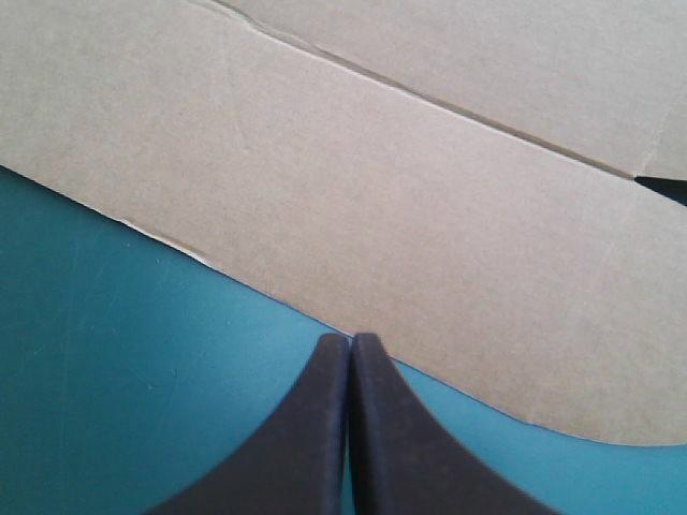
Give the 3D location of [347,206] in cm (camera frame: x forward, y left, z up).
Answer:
(22.2, -0.2, 1.1)

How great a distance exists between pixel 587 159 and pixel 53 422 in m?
0.239

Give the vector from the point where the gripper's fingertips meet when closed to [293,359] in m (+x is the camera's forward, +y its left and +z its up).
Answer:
(0.086, 0.021, -0.018)

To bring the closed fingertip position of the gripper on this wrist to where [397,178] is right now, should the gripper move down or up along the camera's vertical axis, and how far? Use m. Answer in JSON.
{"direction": "up", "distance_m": 0.055}

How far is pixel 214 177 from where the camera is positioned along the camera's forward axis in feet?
0.744

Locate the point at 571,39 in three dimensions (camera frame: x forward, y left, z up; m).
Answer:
(0.242, -0.104, 0.088)

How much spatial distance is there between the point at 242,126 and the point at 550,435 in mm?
176

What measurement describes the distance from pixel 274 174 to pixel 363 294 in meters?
0.064

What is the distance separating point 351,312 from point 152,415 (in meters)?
0.085

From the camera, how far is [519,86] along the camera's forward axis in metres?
0.235

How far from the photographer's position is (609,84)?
0.775ft

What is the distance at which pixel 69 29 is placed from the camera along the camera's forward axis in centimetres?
24.5

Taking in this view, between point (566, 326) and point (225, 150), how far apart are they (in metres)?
0.157

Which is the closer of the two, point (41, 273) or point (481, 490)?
point (481, 490)

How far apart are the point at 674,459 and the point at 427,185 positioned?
0.453ft

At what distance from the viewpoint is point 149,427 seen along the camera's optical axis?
20.3cm

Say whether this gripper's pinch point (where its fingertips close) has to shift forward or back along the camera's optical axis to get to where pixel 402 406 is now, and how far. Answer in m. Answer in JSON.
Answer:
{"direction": "back", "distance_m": 0.035}

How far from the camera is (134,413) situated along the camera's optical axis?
20.4cm

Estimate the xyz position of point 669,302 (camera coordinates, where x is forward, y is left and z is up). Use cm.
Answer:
(21.2, -12.9, -2.7)

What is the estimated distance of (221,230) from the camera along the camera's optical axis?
221 millimetres

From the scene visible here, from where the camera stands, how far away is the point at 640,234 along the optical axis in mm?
219

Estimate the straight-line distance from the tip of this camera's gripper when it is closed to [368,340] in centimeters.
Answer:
1.3

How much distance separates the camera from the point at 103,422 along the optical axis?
0.203 m
